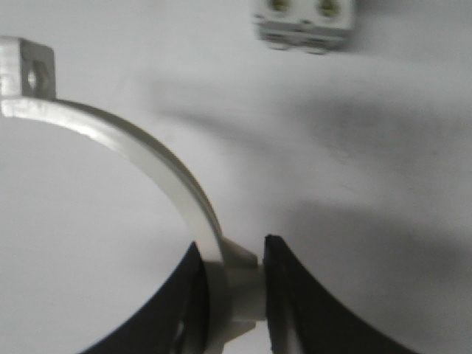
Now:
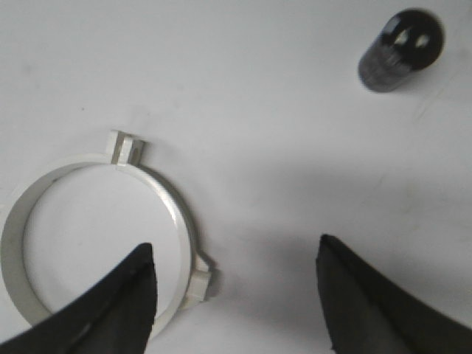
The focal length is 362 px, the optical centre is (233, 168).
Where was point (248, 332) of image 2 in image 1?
out of view
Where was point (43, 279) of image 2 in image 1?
out of view
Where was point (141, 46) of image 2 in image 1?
out of view
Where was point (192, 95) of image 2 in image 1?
out of view
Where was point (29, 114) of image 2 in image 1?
out of view
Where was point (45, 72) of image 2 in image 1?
out of view
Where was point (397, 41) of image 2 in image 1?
out of view
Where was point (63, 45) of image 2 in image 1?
out of view
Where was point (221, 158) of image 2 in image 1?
out of view
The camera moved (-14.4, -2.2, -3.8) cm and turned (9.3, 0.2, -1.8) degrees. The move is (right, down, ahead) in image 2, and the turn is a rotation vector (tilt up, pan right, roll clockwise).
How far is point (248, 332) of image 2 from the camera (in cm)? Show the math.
Same point in image 1: out of view, so can't triangulate
Depth by eye ≈ 22.9 cm
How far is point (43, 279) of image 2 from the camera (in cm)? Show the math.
Same point in image 1: out of view, so can't triangulate
Depth by eye ≈ 23.9 cm
